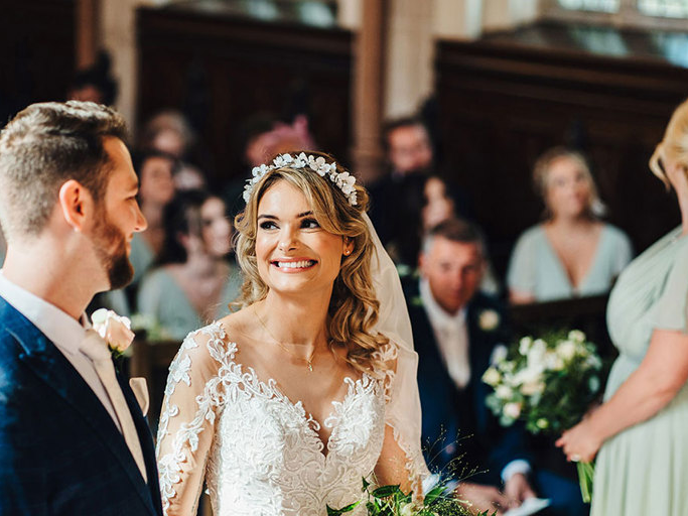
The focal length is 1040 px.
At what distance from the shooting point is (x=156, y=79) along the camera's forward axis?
36.7 feet

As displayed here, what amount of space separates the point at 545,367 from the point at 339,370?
1212mm

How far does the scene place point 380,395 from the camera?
278 centimetres

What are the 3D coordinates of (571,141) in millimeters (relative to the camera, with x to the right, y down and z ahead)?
(1547, -791, 7044)

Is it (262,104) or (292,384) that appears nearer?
(292,384)

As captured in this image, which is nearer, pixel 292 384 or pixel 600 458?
pixel 292 384

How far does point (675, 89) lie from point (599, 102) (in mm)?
676

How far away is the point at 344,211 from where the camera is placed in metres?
2.66

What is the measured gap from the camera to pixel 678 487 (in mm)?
3227

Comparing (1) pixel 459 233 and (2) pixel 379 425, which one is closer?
(2) pixel 379 425

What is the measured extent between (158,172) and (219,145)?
14.0 ft

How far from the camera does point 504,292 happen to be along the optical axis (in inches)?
274

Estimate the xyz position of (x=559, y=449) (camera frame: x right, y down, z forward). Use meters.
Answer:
(1.03, 0.92, 4.95)

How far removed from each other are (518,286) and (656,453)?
10.2 feet

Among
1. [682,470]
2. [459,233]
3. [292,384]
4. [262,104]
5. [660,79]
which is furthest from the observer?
[262,104]

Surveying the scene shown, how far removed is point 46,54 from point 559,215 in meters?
8.13

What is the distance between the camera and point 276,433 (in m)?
2.55

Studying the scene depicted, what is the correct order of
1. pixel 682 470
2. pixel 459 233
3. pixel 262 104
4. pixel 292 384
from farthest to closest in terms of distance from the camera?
1. pixel 262 104
2. pixel 459 233
3. pixel 682 470
4. pixel 292 384

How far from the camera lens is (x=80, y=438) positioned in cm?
180

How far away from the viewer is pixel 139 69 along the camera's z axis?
1122 centimetres

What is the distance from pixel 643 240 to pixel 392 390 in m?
5.08

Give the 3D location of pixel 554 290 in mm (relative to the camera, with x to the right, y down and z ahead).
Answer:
(1259, 196, 6196)

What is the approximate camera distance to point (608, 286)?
19.8 ft
